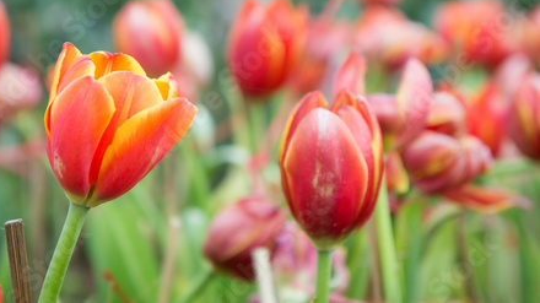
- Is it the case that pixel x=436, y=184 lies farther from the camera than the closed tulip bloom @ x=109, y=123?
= Yes.
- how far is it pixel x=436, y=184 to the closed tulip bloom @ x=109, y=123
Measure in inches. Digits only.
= 9.8
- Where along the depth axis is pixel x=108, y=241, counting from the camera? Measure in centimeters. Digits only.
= 76.4
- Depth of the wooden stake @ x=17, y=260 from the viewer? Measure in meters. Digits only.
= 0.376
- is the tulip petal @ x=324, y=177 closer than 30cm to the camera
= No.
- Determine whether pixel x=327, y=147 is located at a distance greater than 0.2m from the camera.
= Yes.
